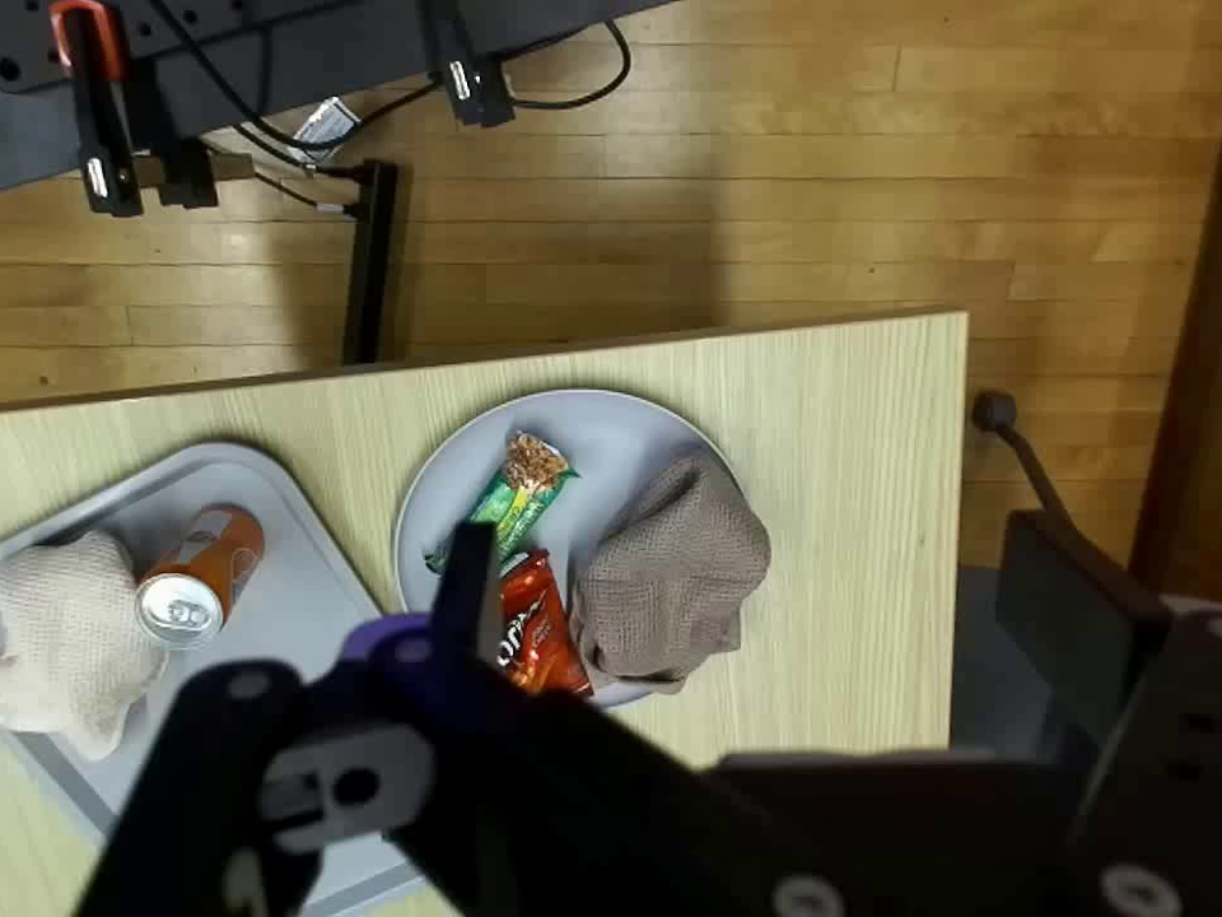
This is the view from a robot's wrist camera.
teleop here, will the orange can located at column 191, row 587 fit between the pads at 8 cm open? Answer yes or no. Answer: Yes.
